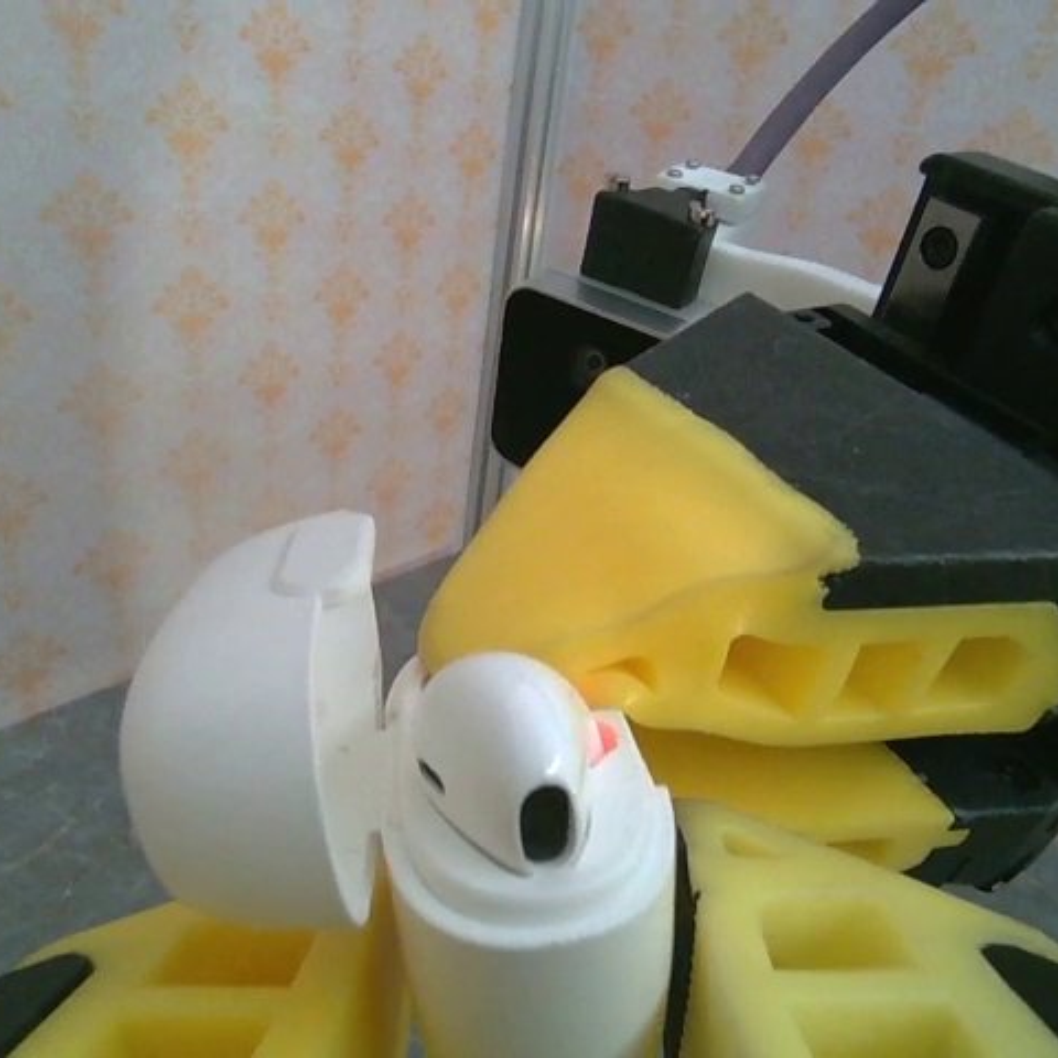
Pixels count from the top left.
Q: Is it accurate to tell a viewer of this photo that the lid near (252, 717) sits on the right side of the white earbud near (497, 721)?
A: no
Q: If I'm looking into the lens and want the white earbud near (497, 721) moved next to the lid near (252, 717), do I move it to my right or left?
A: right
